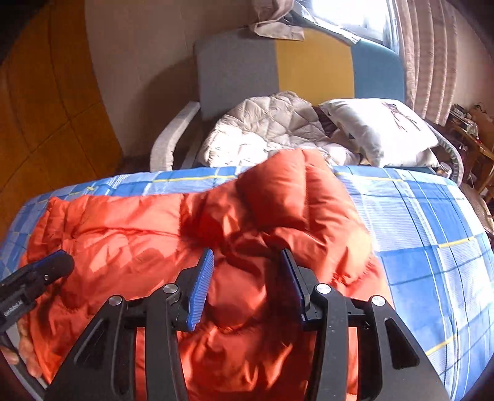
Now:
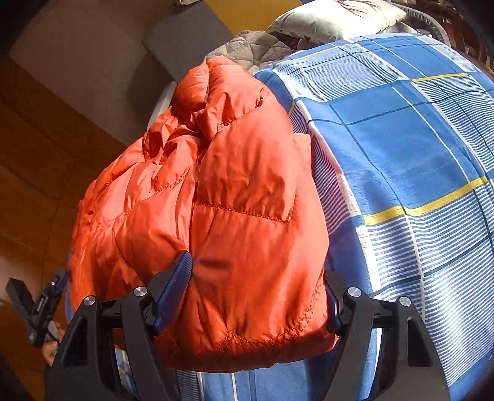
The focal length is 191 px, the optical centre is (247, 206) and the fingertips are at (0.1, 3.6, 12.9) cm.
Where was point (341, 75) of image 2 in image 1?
[392, 222]
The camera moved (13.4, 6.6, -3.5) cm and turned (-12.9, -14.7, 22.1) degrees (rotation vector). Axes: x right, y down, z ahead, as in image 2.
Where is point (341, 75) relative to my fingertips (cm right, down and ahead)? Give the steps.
Same point in image 1: (392, 222)
Lens distortion: too large to triangulate
Depth by eye ~ 19.7 cm
Right of the camera ~ 13.2 cm
Down from the camera ~ -18.4 cm
From the fingertips = (right, down, depth) - fingertips = (13.2, -18.4, 19.7) - (0.1, 3.6, 12.9) = (13.1, -22.0, 6.8) cm
Is that point where the fingertips would close? no
